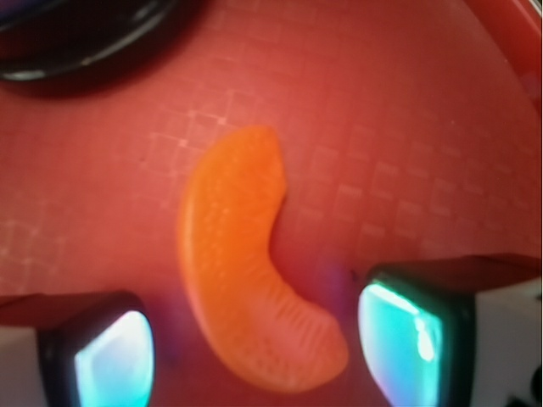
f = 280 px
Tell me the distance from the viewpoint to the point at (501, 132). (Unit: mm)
Approximately 79 mm

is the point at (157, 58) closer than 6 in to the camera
Yes

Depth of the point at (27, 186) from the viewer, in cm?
Approximately 7.6 cm

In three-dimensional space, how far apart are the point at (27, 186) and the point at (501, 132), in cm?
Approximately 14.2 cm

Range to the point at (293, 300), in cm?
Approximately 6.6 cm

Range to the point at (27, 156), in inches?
Approximately 3.0 in

